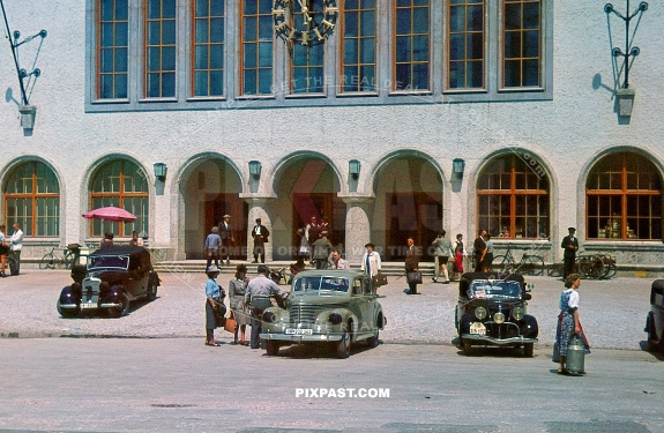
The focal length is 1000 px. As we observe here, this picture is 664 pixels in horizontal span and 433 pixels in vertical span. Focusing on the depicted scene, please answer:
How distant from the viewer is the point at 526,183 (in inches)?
1220

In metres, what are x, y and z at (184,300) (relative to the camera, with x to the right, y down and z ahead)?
(-3.72, 2.12, 25.06)

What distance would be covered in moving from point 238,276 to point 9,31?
19140mm

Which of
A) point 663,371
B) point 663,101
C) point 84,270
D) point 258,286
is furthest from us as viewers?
point 663,101

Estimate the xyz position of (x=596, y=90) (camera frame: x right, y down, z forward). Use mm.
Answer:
(8008, -3812, 30123)

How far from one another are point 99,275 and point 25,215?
40.9 ft

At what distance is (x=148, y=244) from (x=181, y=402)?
22.4m

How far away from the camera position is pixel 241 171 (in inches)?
1298

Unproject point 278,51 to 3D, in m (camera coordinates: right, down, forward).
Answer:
(-1.74, -5.41, 32.58)

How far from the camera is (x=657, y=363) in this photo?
16.9 meters

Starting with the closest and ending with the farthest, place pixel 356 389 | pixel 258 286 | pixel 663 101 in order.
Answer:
pixel 356 389, pixel 258 286, pixel 663 101

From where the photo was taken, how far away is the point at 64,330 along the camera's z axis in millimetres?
21387

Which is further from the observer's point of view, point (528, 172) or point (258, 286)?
point (528, 172)

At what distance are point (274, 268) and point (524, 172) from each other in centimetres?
835

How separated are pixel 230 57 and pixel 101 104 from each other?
488 cm

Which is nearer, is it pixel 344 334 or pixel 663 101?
pixel 344 334

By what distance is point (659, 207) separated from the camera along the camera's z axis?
30.1 meters

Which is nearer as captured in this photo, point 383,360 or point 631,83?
point 383,360

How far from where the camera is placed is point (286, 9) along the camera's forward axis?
3254 cm

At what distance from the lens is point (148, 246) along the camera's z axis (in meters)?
33.2

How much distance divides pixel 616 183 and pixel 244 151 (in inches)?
470

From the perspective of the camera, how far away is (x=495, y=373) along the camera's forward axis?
576 inches

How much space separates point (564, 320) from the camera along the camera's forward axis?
15.3m
